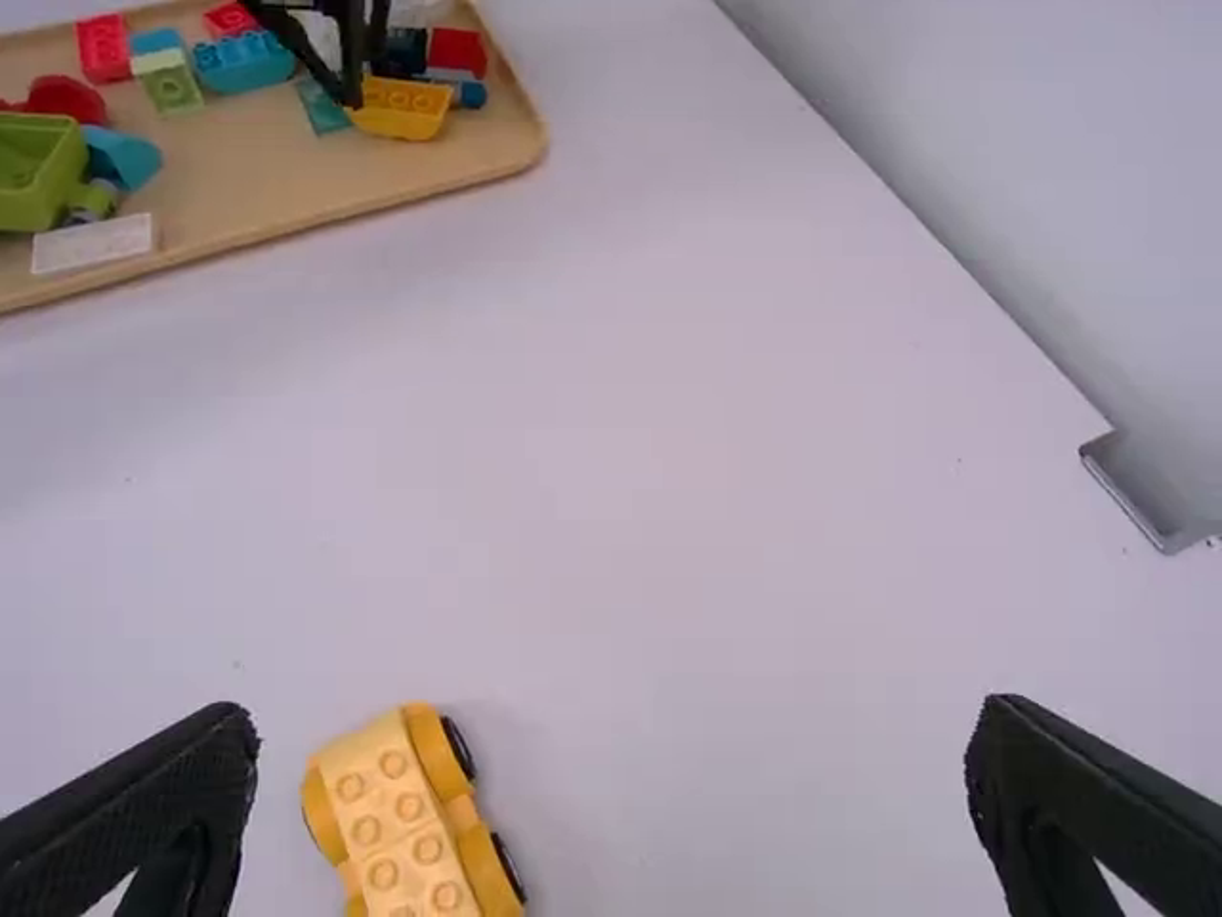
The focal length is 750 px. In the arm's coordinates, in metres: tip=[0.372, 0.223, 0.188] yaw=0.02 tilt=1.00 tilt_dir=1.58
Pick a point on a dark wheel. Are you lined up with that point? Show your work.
Dark wheel: pixel (455, 740)
Where the gripper would land, going straight down: (607, 864)
Error right in the picture ≈ -0.059 m
Error up in the picture ≈ 0.042 m
Picture right, in the arm's axes = (cos(yaw), sin(yaw)) = (cos(0.02), sin(0.02)) = (1.000, 0.020)
Picture up, in the arm's axes = (-sin(yaw), cos(yaw)) = (-0.020, 1.000)
Move = error right × picture right + error up × picture up = -0.059 × (1.000, 0.020) + 0.042 × (-0.020, 1.000) = (-0.060, 0.041) m
Goal = tip + move = (0.372, 0.223) + (-0.060, 0.041) = (0.312, 0.264) m
Distance to move = √((-0.060)² + 0.041²) = 0.073 m
Lined up (within 0.02 m)? 0.073 ≥ 0.02, so no
